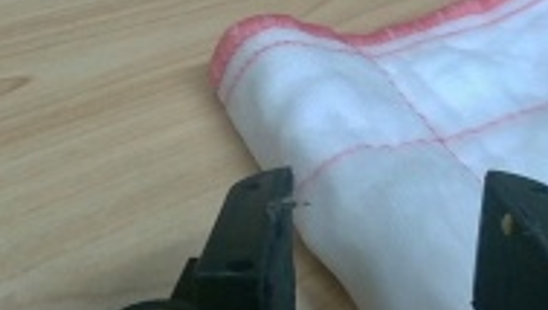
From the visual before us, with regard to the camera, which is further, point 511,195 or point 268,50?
point 268,50

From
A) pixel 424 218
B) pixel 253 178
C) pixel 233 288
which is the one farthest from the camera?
pixel 424 218

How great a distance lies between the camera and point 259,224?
0.274ft

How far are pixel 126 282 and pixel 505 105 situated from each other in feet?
0.360

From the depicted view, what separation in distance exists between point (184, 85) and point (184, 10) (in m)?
0.030

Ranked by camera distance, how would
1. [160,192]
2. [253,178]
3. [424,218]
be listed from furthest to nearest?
[160,192], [424,218], [253,178]

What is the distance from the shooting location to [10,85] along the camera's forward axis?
0.165 metres

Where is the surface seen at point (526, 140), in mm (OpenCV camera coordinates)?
(66, -4, 161)

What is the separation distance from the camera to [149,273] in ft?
0.448

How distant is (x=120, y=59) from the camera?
0.175 meters

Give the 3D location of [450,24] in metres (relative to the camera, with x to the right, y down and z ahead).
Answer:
(0.054, -0.039, 0.190)

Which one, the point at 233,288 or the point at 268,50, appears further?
the point at 268,50

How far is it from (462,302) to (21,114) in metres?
0.113

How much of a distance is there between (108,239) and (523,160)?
0.102 metres

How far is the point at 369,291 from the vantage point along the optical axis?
0.126m

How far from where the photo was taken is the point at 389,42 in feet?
0.599

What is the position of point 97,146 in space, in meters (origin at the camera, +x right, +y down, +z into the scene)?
(-0.042, -0.002, 0.156)

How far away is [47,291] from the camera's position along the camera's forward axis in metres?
0.132

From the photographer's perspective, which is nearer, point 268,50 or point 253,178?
point 253,178

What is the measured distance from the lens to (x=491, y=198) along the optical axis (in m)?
0.092

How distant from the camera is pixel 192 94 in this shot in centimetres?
17.0
